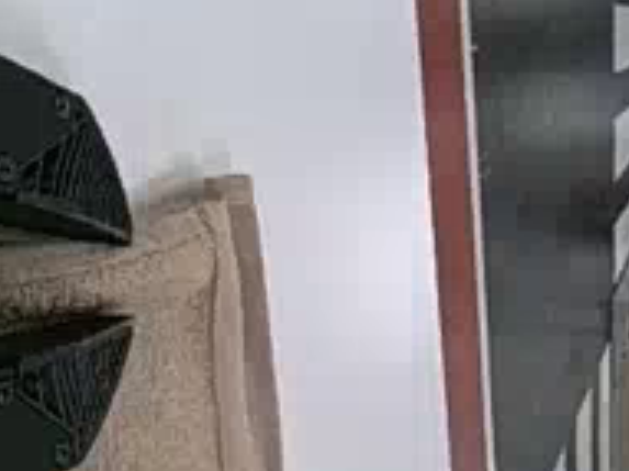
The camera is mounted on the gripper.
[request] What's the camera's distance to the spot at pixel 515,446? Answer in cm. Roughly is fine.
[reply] 372 cm
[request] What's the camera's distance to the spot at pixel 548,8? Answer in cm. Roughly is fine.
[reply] 401 cm
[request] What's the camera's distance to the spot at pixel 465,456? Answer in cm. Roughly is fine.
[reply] 311 cm
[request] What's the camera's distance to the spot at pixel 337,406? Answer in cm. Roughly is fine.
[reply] 34 cm
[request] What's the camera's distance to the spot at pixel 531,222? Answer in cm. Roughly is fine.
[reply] 386 cm
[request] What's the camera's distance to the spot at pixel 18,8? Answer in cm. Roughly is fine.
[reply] 21 cm
